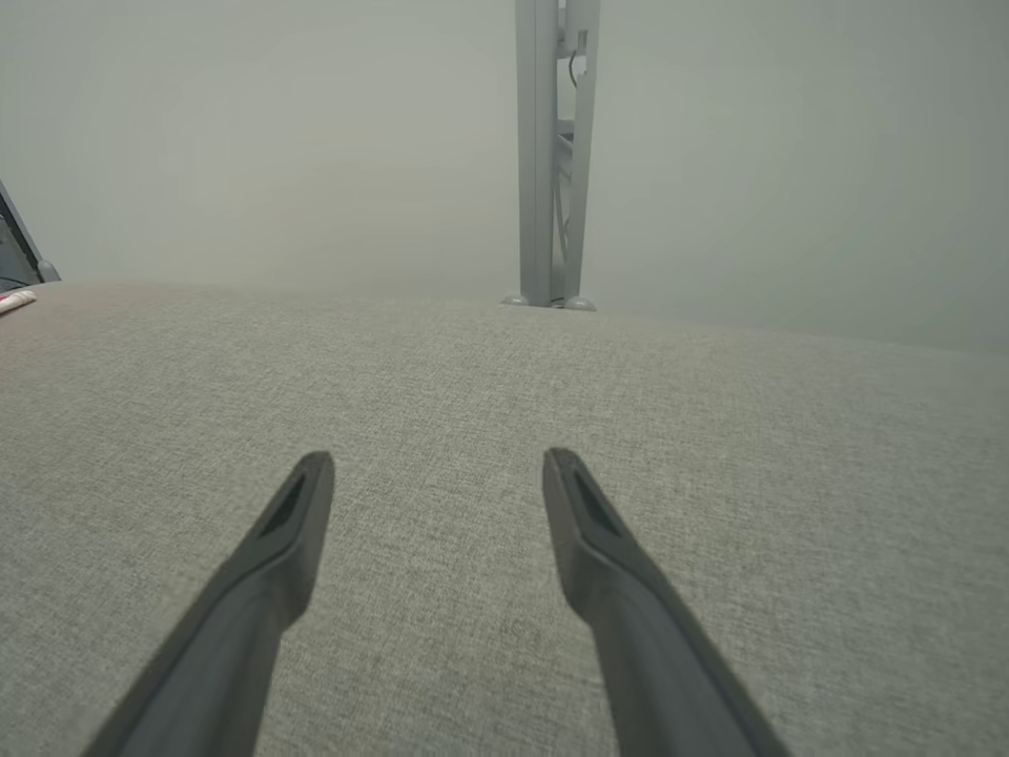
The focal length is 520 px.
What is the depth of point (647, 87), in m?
0.471
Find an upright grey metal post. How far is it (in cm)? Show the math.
Pixel: (543, 158)
Edges: (518, 153), (590, 154)
Size in pixels = sqrt((590 - 518)^2 + (154 - 153)^2) = 72 px
Physical size ≈ 7.3 cm
Depth = focal length * physical size / size in pixels = 520 * 7.3 / 72 = 52.7 cm
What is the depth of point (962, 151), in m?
0.394
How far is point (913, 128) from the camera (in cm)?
40.1
